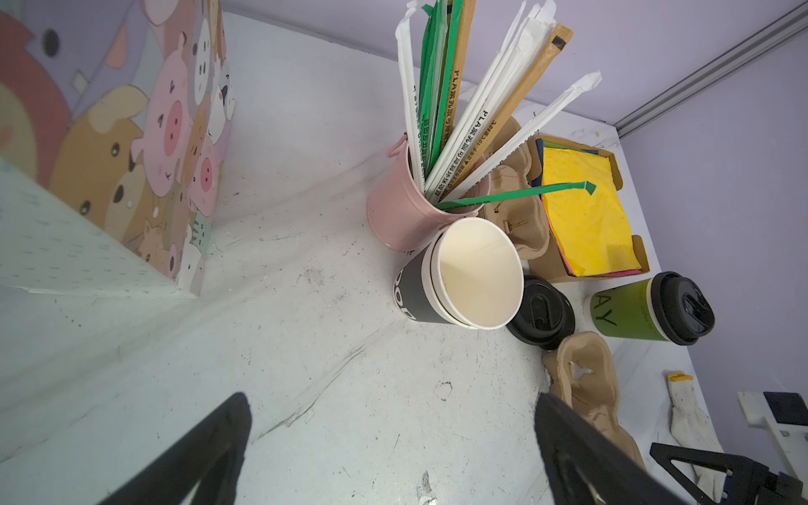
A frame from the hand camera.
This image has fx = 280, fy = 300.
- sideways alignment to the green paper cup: right by 33.3 cm
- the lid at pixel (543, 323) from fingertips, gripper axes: right by 19.4 cm, down by 16.5 cm, forward by 23.2 cm
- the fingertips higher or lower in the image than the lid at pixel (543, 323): lower
